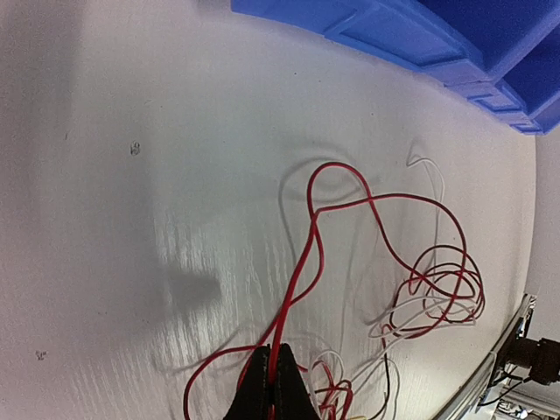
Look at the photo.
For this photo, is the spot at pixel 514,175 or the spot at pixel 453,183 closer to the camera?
the spot at pixel 453,183
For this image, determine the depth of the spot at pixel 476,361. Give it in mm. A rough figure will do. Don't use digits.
three hundred forty-nine millimetres
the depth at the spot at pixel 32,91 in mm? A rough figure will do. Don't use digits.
seventy-five millimetres
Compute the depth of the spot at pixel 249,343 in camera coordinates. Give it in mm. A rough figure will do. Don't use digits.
one hundred twenty-eight millimetres
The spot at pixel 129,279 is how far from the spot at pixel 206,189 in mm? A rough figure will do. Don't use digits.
forty-five millimetres
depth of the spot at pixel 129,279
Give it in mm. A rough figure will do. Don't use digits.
ninety-nine millimetres
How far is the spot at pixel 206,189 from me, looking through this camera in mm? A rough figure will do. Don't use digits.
one hundred thirteen millimetres
